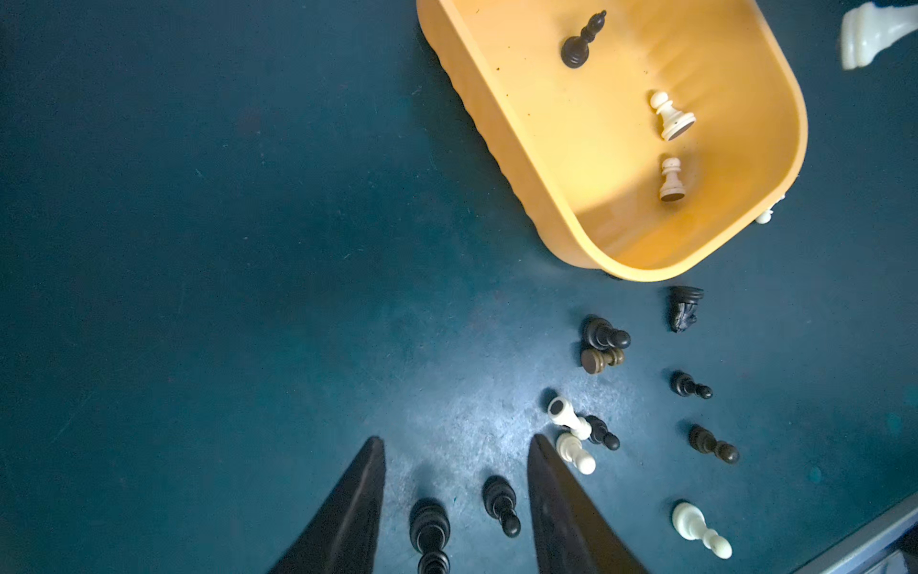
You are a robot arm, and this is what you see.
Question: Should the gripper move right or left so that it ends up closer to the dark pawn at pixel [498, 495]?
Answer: Right

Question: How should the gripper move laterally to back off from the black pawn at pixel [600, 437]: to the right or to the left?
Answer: Left

